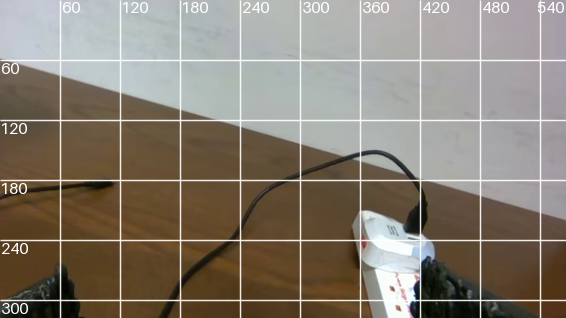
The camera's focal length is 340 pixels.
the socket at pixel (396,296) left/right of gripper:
right
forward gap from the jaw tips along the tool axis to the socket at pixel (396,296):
17 cm
